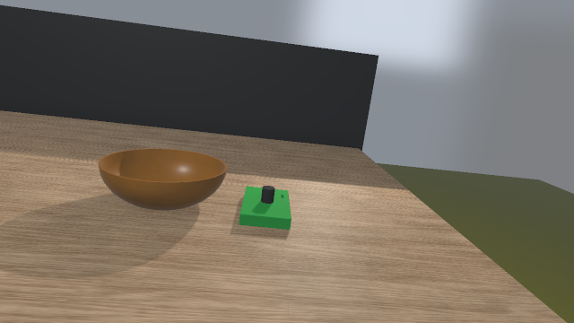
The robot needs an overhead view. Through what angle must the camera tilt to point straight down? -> About 76°.
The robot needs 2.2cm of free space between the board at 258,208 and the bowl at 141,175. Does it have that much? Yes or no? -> Yes.
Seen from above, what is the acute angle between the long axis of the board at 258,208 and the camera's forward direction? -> About 4°.
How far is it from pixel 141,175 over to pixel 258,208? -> About 21.1cm.
